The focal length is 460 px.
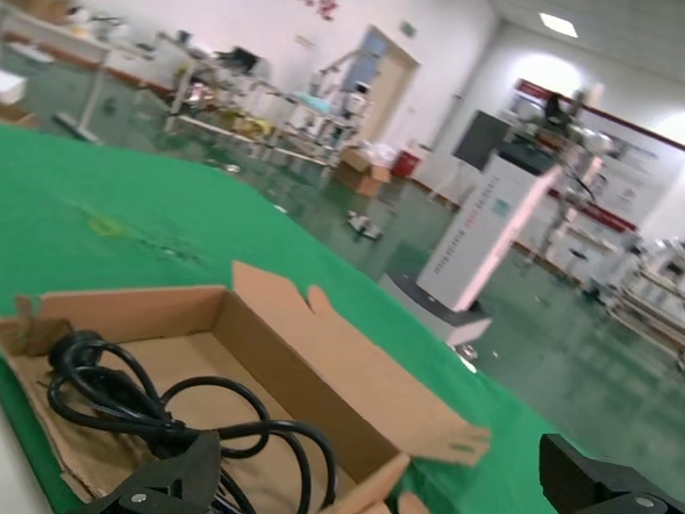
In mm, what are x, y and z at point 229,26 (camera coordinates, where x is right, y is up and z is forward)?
(-1286, 2631, 5154)

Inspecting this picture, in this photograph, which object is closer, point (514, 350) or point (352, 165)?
point (514, 350)

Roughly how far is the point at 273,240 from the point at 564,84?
6781mm

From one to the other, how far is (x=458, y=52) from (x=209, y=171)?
6781 millimetres

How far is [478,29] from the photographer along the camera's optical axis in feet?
22.019

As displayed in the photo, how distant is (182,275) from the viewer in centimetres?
54.6

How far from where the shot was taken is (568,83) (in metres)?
6.247

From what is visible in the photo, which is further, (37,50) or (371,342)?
(37,50)

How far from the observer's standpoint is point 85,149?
0.730 meters

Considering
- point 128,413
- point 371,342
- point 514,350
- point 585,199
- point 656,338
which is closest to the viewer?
point 128,413

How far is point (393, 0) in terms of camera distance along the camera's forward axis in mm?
5961

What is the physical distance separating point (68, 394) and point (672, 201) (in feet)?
22.764

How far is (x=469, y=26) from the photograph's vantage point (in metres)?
6.620

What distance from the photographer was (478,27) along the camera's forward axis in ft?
21.982

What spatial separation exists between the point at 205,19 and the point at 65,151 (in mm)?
5065

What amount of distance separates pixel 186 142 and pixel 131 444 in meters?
4.179

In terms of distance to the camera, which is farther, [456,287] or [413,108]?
[413,108]

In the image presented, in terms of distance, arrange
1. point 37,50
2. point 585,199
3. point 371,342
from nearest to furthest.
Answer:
1. point 371,342
2. point 585,199
3. point 37,50

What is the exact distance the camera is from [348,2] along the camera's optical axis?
18.753ft

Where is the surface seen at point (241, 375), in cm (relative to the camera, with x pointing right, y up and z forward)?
(-9.7, -11.3, 43.7)

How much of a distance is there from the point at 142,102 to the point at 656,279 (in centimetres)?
626.4

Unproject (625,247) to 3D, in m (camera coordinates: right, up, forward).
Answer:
(3.673, 0.128, 5.851)

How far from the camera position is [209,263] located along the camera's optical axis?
0.605 meters
